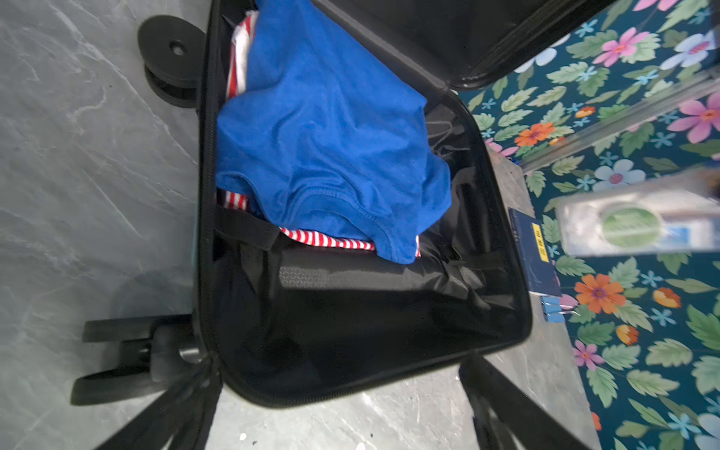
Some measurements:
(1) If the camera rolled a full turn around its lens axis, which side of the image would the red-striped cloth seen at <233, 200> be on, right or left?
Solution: Left
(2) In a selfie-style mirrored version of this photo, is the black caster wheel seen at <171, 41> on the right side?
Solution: Yes
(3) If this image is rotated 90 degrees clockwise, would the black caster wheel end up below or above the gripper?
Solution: Above
